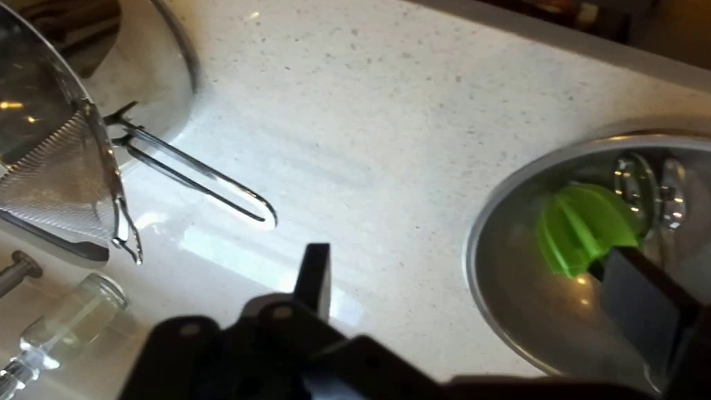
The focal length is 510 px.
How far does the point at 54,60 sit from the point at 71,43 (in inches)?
0.61

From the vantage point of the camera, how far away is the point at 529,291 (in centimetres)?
34.5

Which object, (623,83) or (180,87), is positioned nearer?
(623,83)

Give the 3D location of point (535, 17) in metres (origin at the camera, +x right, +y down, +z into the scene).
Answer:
(0.112, -0.114, 0.316)

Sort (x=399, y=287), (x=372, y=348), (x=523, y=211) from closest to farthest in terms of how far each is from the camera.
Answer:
(x=372, y=348)
(x=523, y=211)
(x=399, y=287)

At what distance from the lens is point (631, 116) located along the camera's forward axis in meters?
0.292

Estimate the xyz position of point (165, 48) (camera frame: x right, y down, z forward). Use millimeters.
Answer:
(-140, -112, 380)

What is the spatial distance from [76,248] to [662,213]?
2.359ft

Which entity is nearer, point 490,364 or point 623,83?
point 623,83

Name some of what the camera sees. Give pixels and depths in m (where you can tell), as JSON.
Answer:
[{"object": "sieve", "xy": [61, 176], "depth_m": 0.312}, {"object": "wire handle", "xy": [227, 182]}]

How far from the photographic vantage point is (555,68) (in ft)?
0.968

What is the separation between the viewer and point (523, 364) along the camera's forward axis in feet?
1.516

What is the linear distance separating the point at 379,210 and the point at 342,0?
0.550 feet

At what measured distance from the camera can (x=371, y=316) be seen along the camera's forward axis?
0.513 metres

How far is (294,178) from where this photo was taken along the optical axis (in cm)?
44.0

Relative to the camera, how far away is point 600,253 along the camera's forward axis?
0.954ft

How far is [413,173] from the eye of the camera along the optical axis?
0.383 m

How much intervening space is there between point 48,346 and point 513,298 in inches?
23.13
